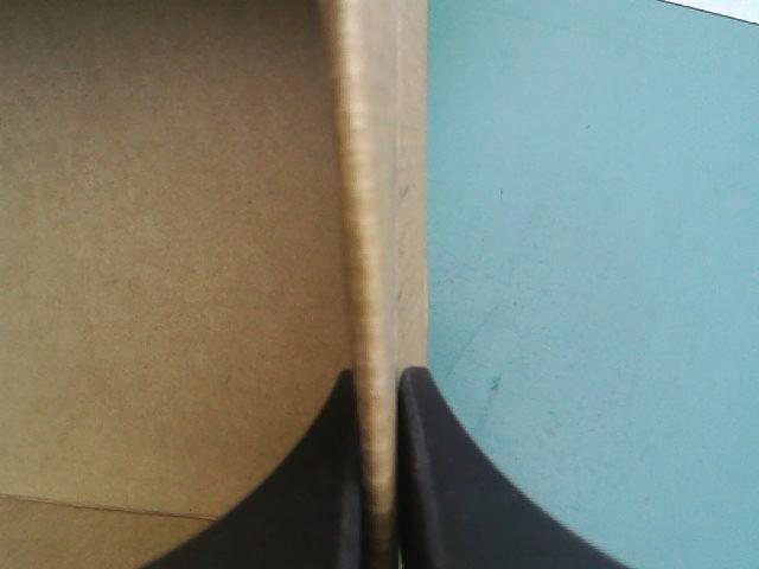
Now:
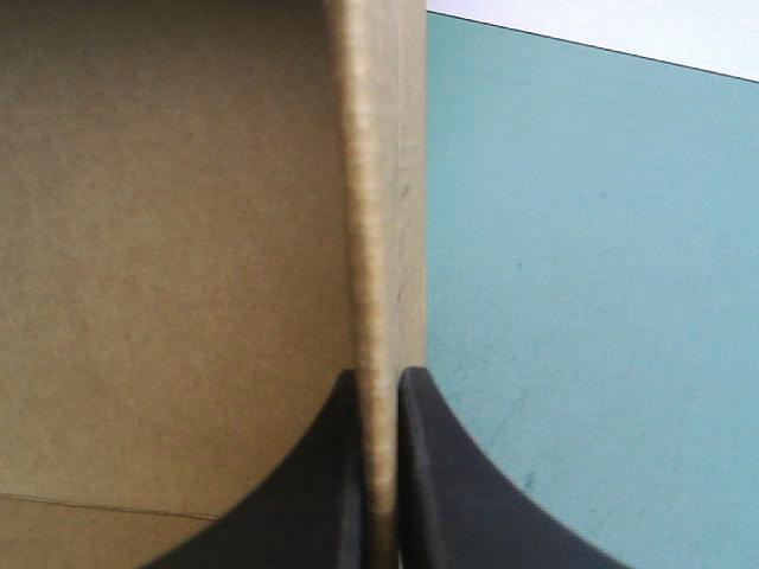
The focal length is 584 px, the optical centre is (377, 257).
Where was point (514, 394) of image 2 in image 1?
[487, 307]
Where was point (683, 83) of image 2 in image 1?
[677, 21]
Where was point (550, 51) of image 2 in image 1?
out of view
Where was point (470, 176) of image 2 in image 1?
[460, 105]
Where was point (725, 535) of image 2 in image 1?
[675, 440]
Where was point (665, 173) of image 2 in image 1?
[651, 107]
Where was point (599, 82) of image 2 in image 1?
[594, 17]
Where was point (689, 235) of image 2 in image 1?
[668, 167]
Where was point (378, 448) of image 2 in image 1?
moved
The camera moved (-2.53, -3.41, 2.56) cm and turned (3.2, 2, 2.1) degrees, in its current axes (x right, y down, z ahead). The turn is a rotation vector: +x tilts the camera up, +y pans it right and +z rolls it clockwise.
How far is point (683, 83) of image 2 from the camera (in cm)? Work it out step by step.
Same point in image 1: (677, 21)
Lens distortion: small
With the camera's turn undone = (677, 21) rotated by (-3.2, -2, -2.1) degrees = (638, 52)
Shift in x = 638 - 683 = -45 px
Pixels from centre = 638 - 377 = 261 px
Depth = (focal length * move right - pixels from centre * move ahead) / shift = (584 * (-2.53) - 261 * 2.56) / (-45) = (-1477.52 - 668.16) / (-45) = -2145.68 / (-45) = 47.7 cm
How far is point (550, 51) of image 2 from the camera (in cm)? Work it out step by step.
Same point in image 1: out of view, so can't triangulate
Estimated depth: about 49.9 cm
